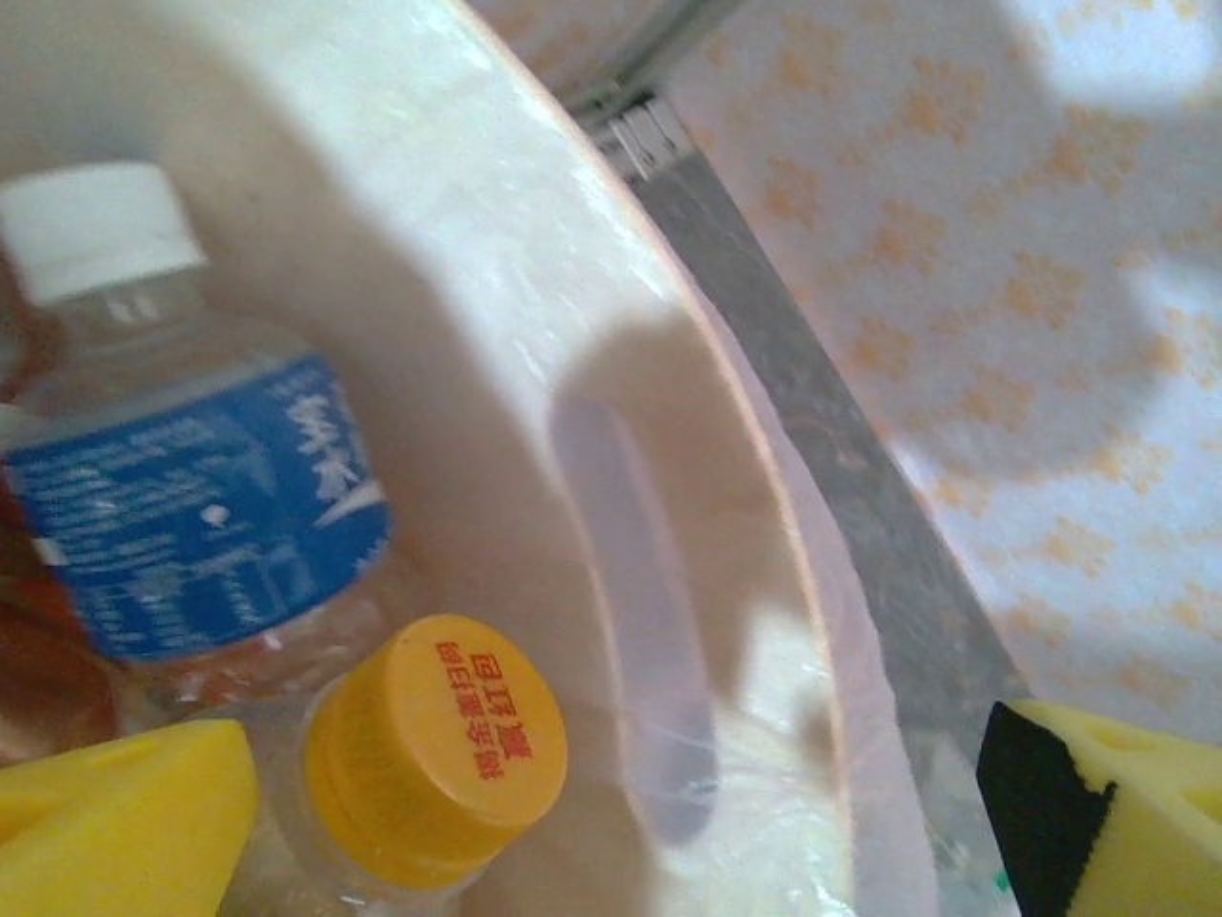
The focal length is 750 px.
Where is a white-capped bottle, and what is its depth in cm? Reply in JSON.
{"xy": [205, 505], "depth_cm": 14.3}
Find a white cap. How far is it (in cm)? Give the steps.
Pixel: (90, 228)
Endpoints: (81, 166), (112, 284)
Size in pixels = sqrt((112 - 81)**2 + (284 - 166)**2) = 122 px
Physical size ~ 2.2 cm
Depth = focal length * physical size / size in pixels = 750 * 2.2 / 122 = 13.5 cm
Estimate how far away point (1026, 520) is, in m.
0.610
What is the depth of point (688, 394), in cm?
12.4
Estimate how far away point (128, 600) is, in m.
0.142
